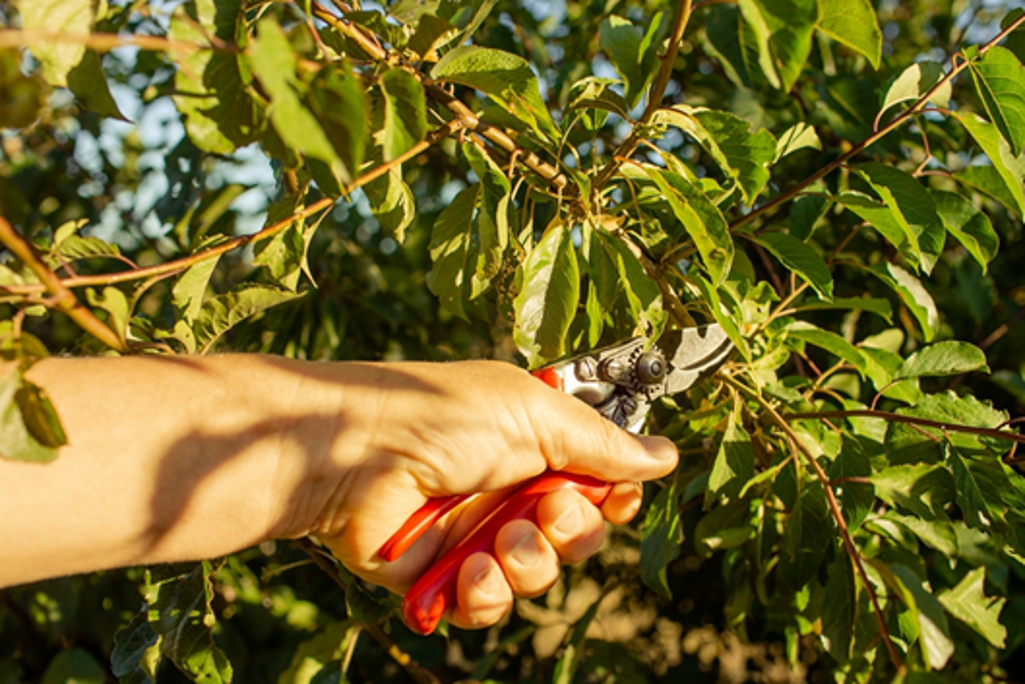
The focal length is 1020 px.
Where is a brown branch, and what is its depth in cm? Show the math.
Pixel: (834, 510)
Endpoints: (725, 374), (900, 669)
Apparent size = √((900 − 725)² + (669 − 374)²) = 343 px
Real size ≈ 13.6 cm
Distance from the camera = focal length × real size ÷ apparent size = 1020 × 13.6 ÷ 343 = 40.4 cm
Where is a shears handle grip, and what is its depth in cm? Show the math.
Pixel: (483, 541)
Endpoints: (403, 615), (584, 475)
Apparent size = √((584 − 403)² + (615 − 475)²) = 229 px
Real size ≈ 10.1 cm
Distance from the camera = focal length × real size ÷ apparent size = 1020 × 10.1 ÷ 229 = 45.0 cm
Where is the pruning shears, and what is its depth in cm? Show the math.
Pixel: (609, 398)
Endpoints: (403, 603), (714, 324)
Apparent size = √((714 − 403)² + (603 − 324)²) = 418 px
Real size ≈ 18.9 cm
Distance from the camera = focal length × real size ÷ apparent size = 1020 × 18.9 ÷ 418 = 46.1 cm
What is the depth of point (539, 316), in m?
0.40
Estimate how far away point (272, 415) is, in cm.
40.6
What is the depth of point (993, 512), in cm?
39.6
